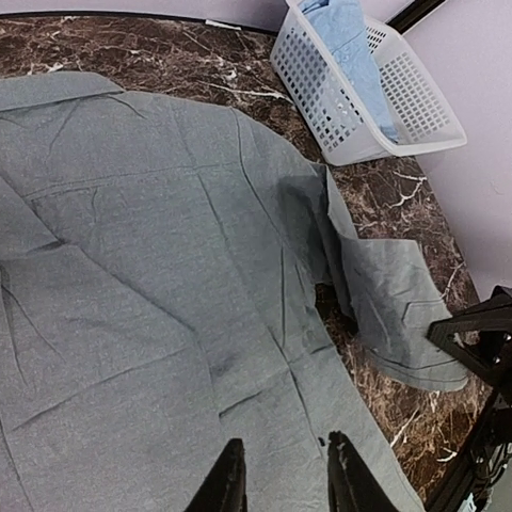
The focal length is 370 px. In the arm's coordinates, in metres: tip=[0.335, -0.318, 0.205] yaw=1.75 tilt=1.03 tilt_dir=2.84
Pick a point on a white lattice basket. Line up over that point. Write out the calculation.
White lattice basket: at (349, 138)
Where the gripper would land: (132, 426)
Offset right in the picture ≈ 0.186 m
Offset up in the picture ≈ 0.310 m
Picture right, in the arm's axes = (cos(yaw), sin(yaw)) = (cos(1.75), sin(1.75)) = (-0.178, 0.984)
Picture up, in the arm's axes = (-sin(yaw), cos(yaw)) = (-0.984, -0.178)
Move = offset right × picture right + offset up × picture up = 0.186 × (-0.178, 0.984) + 0.310 × (-0.984, -0.178) = (-0.338, 0.128) m
Goal = tip + move = (0.335, -0.318) + (-0.338, 0.128) = (-0.003, -0.190) m
Distance to move = √((-0.338)² + 0.128²) = 0.361 m
Lined up to begin with (within 0.02 m)? 0.361 ≥ 0.02, so no
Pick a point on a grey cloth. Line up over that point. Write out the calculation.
Grey cloth: at (143, 239)
Where the gripper would land: (132, 426)
Offset right in the picture ≈ -0.006 m, ignoring height (the point only appears right of the landing spot because of the viewpoint)
Offset up in the picture ≈ 0.146 m
Picture right, in the arm's axes = (cos(yaw), sin(yaw)) = (cos(1.75), sin(1.75)) = (-0.178, 0.984)
Picture up, in the arm's axes = (-sin(yaw), cos(yaw)) = (-0.984, -0.178)
Move = offset right × picture right + offset up × picture up = -0.006 × (-0.178, 0.984) + 0.146 × (-0.984, -0.178) = (-0.143, -0.032) m
Goal = tip + move = (0.335, -0.318) + (-0.143, -0.032) = (0.192, -0.350) m
Distance to move = √((-0.143)² + (-0.032)²) = 0.147 m
Lined up to begin with (within 0.02 m)? 0.147 ≥ 0.02, so no
